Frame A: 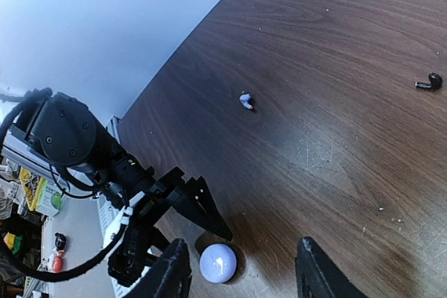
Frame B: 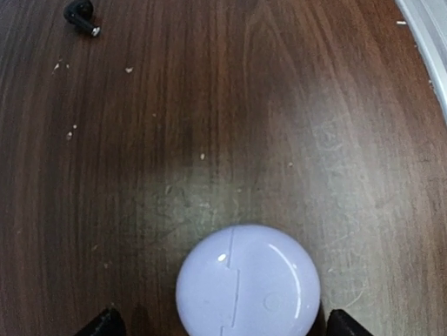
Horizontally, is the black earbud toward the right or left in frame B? Left.
